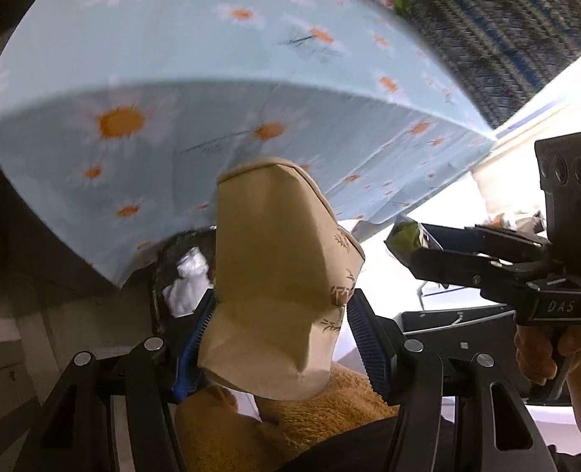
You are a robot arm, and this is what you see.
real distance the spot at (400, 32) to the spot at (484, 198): 331.8cm
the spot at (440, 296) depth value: 133.3cm
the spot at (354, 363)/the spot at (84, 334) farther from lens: The spot at (354, 363)
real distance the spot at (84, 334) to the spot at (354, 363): 114.8cm
